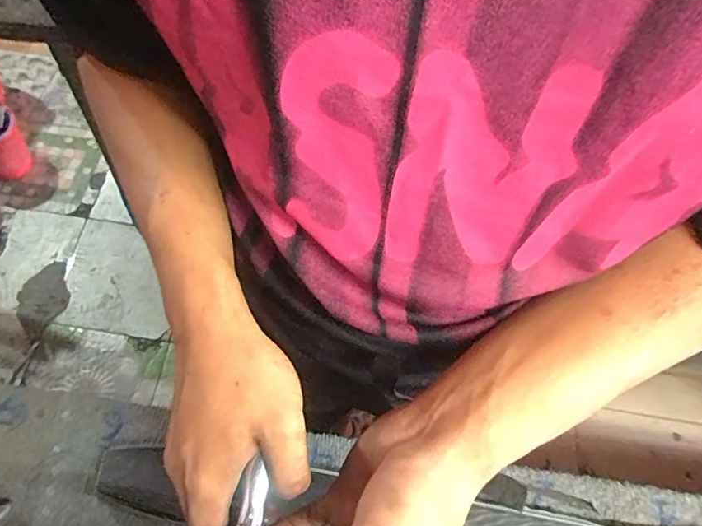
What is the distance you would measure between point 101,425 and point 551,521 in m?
0.402

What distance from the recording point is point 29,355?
1316 mm

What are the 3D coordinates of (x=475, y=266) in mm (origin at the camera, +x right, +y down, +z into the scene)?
(67, 4, 287)

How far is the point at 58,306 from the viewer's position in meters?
1.405

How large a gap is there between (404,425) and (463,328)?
0.077 metres

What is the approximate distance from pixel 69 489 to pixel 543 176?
1.429 feet

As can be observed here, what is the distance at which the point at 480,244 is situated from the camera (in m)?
0.275

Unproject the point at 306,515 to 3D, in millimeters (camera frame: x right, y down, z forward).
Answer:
(-31, 175, 315)

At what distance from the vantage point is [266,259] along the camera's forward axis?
1.108 ft

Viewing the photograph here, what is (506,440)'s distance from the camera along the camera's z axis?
0.256 m

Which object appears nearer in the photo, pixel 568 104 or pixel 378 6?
pixel 378 6

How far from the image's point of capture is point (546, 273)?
11.53 inches

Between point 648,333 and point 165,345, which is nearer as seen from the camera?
point 648,333

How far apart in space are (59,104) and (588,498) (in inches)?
81.98

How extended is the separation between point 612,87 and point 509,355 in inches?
5.61

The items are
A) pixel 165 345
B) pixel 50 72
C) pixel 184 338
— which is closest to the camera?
pixel 184 338

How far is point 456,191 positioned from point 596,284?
11.5 cm

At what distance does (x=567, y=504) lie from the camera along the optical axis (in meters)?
0.433

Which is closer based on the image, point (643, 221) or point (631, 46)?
point (631, 46)

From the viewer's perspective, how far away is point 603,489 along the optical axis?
1.447 feet

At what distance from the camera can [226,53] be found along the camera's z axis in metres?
0.221

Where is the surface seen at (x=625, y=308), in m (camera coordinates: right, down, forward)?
(0.147, 0.027, 0.288)

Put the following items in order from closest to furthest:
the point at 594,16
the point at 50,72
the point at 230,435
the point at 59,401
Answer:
1. the point at 594,16
2. the point at 230,435
3. the point at 59,401
4. the point at 50,72
